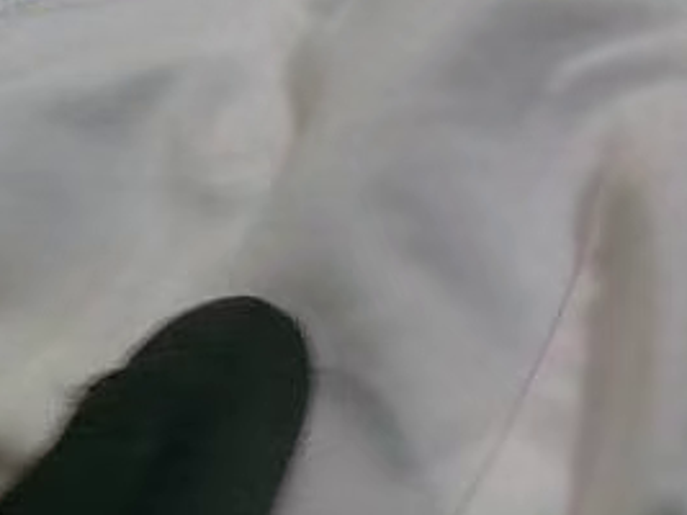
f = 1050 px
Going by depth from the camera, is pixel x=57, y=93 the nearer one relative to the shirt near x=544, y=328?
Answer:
no
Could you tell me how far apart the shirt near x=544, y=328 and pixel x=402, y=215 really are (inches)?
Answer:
0.8 inches
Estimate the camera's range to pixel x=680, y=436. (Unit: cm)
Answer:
9.8 centimetres
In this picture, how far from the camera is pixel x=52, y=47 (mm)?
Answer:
146 millimetres
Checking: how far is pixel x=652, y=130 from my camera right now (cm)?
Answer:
12.4 centimetres
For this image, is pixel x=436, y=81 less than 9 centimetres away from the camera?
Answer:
no
